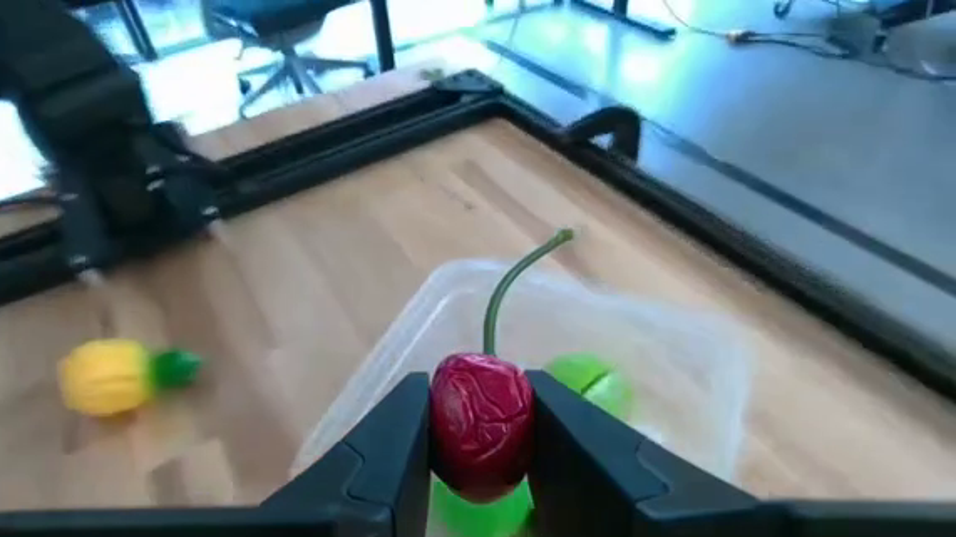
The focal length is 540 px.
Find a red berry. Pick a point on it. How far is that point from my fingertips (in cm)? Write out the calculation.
Where the fingertips would meet: pixel (482, 395), depth ≈ 10.9 cm
Red berry: pixel (481, 387), depth ≈ 9.4 cm
Forward = object depth − fingertip depth = 9.4 − 10.9 = -1.5 cm
Right of the fingertips ≈ -0.2 cm
Down from the fingertips ≈ -0.4 cm
Distance = √(forward² + right² + down²) = √((-1.5)² + (-0.2)² + (-0.4)²) = 1.6 cm
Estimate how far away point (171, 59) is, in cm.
314.0
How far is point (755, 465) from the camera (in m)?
0.290
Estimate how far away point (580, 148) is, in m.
0.503
